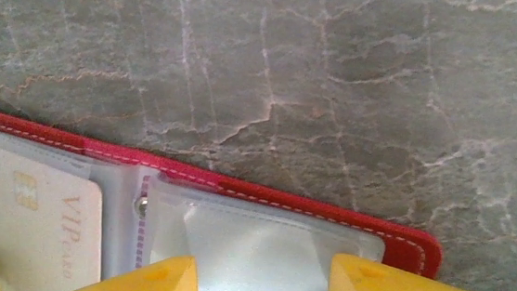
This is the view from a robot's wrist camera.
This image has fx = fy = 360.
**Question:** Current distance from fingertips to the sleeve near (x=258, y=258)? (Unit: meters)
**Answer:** 0.004 meters

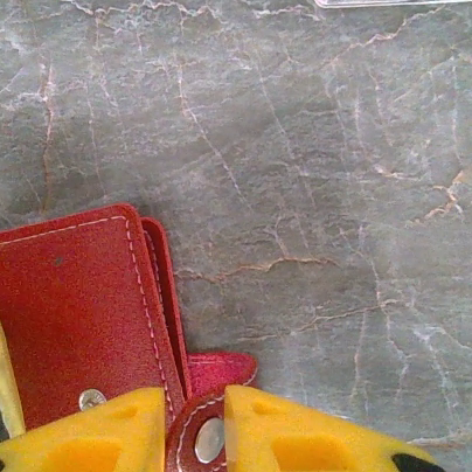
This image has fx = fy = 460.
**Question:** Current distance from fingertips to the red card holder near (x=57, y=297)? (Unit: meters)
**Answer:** 0.050 meters

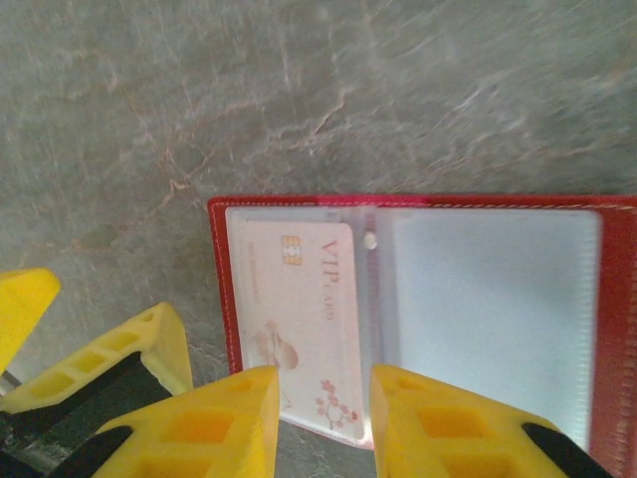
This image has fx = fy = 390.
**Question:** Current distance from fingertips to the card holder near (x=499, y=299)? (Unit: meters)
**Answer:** 0.061 meters

